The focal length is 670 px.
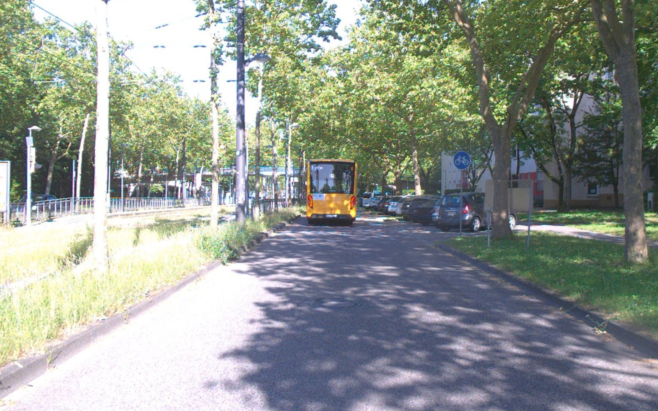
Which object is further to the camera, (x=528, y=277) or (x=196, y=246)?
(x=196, y=246)

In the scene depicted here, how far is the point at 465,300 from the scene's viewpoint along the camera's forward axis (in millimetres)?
9542

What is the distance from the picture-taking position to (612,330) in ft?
24.5

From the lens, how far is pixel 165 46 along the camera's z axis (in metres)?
24.1

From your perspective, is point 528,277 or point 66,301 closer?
point 66,301

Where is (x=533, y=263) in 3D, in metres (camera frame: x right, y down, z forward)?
(3.77, 1.02, 12.17)

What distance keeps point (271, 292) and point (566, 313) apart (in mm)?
4263

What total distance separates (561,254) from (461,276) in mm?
2700

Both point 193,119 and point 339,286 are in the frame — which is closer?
point 339,286

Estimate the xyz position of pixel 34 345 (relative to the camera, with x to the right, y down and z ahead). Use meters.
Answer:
(-2.58, 1.16, 5.95)

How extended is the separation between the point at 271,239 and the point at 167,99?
3417 cm

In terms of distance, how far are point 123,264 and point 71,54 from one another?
36851 mm

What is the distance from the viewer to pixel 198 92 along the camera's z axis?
65213 mm

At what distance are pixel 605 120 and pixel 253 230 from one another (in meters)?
31.0

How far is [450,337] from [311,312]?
6.94 ft

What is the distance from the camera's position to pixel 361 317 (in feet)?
27.3

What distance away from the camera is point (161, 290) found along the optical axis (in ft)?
31.0

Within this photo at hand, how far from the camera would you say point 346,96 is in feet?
147

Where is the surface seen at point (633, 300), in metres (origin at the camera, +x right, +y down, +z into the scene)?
(3.63, 1.07, 7.83)

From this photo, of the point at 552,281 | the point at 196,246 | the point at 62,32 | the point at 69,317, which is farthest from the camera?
the point at 62,32

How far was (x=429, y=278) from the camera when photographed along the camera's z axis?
39.9 ft

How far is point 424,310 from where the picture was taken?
883cm

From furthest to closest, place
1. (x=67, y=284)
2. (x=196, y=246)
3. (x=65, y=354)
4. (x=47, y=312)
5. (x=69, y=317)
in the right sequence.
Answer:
(x=196, y=246)
(x=67, y=284)
(x=69, y=317)
(x=47, y=312)
(x=65, y=354)
